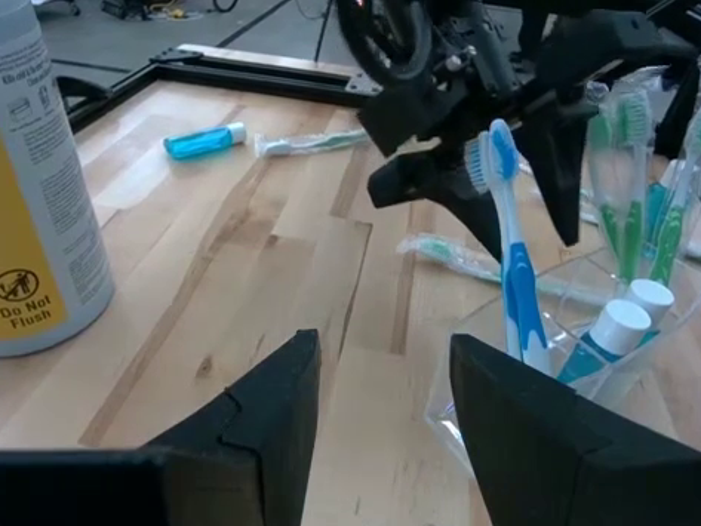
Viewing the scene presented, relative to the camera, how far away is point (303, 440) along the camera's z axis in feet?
0.282

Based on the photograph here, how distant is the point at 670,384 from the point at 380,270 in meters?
0.225

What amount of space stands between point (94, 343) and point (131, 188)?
0.662 ft

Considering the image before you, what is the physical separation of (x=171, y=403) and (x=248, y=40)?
3.837 m

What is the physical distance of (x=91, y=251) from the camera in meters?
0.311

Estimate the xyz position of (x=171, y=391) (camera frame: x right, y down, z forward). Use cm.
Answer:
(-11.2, 8.0, 29.6)

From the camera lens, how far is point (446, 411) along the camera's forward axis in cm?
30.3

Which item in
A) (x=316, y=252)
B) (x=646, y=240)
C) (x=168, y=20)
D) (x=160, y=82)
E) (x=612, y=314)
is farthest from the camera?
(x=168, y=20)

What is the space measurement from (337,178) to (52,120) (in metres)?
0.303

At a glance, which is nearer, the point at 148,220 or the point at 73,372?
the point at 73,372

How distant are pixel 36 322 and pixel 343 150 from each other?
377 mm

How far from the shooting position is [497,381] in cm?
8.1

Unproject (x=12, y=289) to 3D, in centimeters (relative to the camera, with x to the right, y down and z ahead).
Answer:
(-19.7, 1.6, 27.4)

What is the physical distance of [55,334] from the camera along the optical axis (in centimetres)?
30.5

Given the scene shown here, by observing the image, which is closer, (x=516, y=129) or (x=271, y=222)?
(x=516, y=129)

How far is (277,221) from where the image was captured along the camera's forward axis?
17.65 inches

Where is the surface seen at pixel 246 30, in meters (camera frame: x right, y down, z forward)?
(-0.832, -1.859, 3.825)

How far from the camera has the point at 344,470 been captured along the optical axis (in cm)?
26.7

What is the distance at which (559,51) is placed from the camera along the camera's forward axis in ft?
0.784

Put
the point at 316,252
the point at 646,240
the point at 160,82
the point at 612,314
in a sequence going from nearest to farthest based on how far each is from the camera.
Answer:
the point at 612,314
the point at 646,240
the point at 316,252
the point at 160,82

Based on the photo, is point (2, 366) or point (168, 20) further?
point (168, 20)

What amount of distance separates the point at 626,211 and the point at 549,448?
0.918ft

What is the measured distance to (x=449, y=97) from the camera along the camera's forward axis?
0.835 feet
